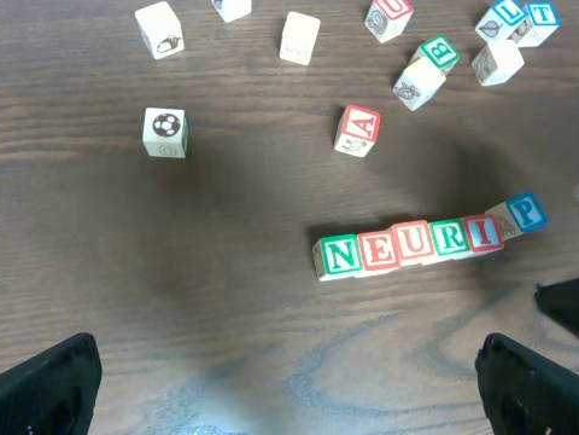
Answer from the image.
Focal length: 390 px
Work out how far the surface at <385, 73> is from the surface at <76, 277>. 332 millimetres.
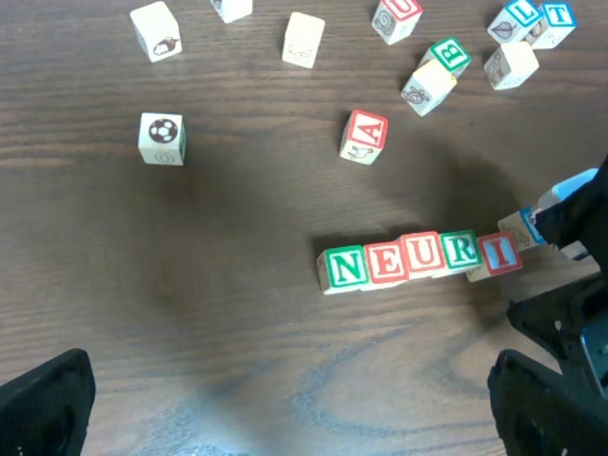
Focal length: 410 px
Work out how far the surface at <355, 210> is from the surface at <430, 195>. 69 millimetres.
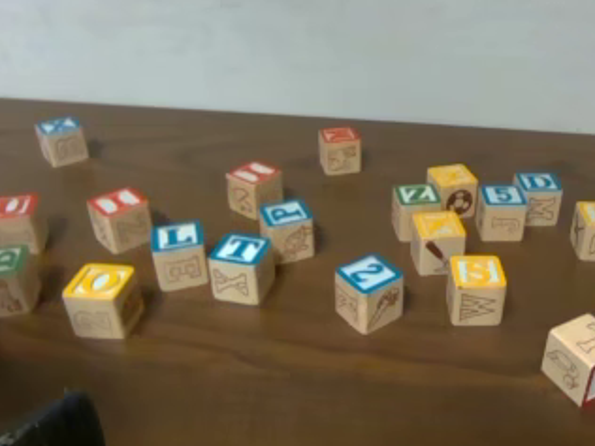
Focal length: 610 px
Work out how far the surface at <251, 288> is from the surface at <347, 271>. 61 millimetres.
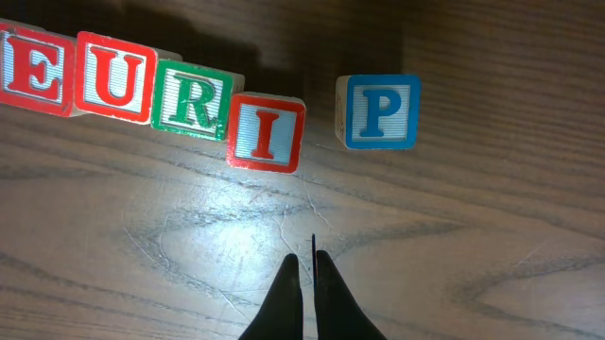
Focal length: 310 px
Work out how far the surface at <59, 88> is from the surface at <222, 41>. 69 millimetres.
